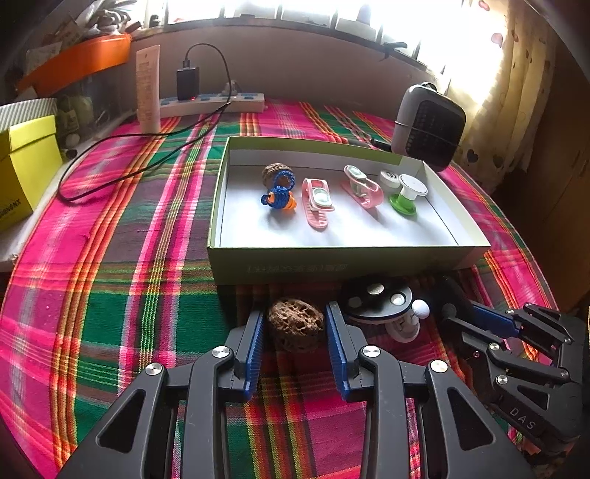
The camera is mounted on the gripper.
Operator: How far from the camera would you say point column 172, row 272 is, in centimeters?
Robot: Approximately 13.6 centimeters.
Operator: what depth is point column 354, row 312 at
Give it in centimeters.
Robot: I'd say 12.3 centimeters.
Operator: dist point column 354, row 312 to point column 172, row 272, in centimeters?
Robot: Around 11.8 centimeters, point to point.
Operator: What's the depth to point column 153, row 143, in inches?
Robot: Around 9.7 inches.
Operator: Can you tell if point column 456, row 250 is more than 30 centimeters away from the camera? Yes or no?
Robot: no
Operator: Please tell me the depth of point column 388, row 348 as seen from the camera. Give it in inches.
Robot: It's roughly 5.0 inches from the lens.
